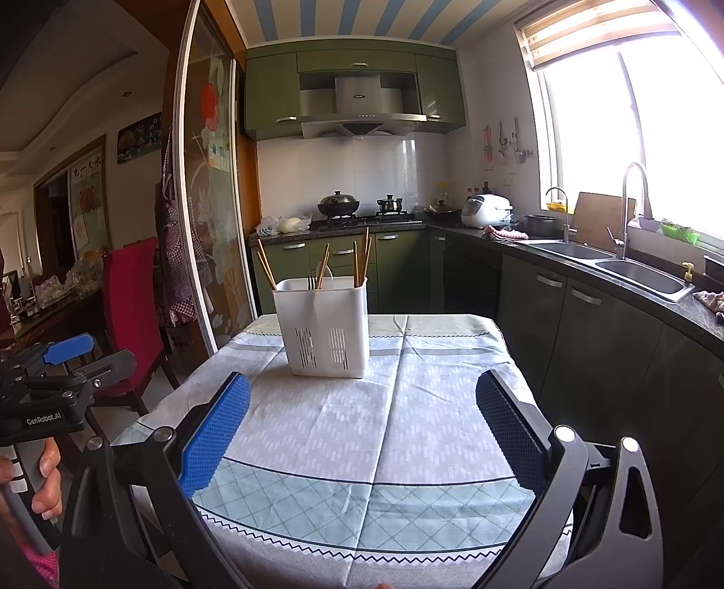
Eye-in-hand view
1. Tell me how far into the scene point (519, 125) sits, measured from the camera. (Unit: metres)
Around 1.369 metres.
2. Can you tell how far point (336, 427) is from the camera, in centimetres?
Its depth is about 34.7 centimetres.
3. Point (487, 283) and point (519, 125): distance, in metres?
About 1.173 metres, straight-line.
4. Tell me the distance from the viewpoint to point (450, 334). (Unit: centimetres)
It's about 56.3 centimetres away.
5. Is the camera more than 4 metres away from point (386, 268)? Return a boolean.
false
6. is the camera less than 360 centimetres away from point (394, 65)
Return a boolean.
true
